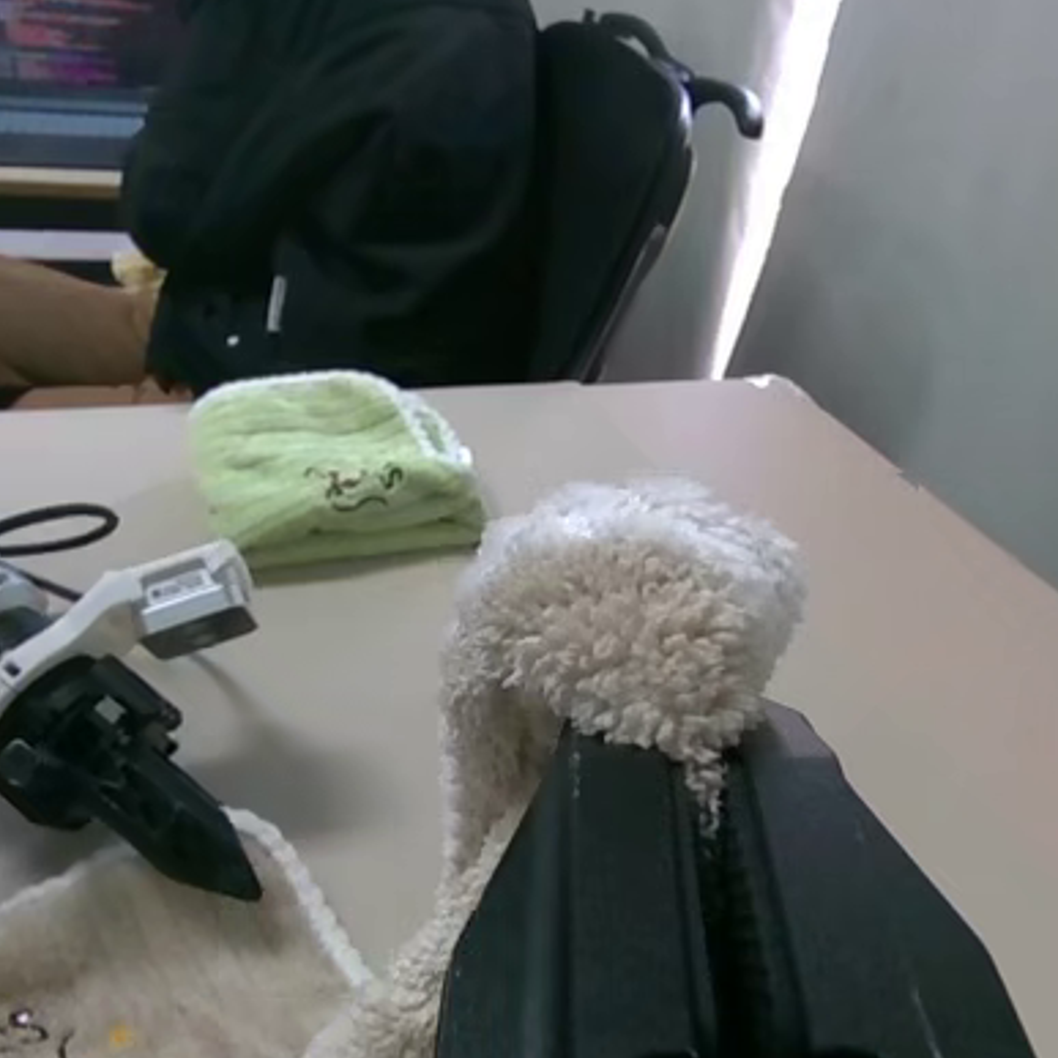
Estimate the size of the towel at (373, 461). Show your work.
Real size ~ 14.9 cm
Edges: (201, 480), (467, 451)
Apparent size = sqrt((467 - 201)**2 + (480 - 451)**2) = 268 px
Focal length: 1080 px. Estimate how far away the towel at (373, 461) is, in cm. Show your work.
Distance from the camera = focal length * real size / apparent size = 1080 * 14.9 / 268 = 60.0 cm
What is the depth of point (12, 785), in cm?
35.2
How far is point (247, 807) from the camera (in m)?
0.419
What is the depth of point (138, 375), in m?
1.084
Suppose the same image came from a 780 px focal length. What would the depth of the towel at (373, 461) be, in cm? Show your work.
Distance from the camera = focal length * real size / apparent size = 780 * 14.9 / 268 = 43.4 cm
